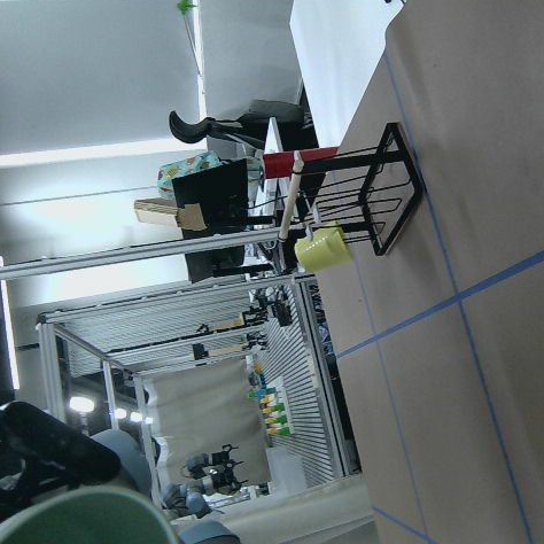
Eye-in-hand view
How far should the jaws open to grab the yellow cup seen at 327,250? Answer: approx. 83 mm
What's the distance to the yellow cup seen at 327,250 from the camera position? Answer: approx. 877 mm
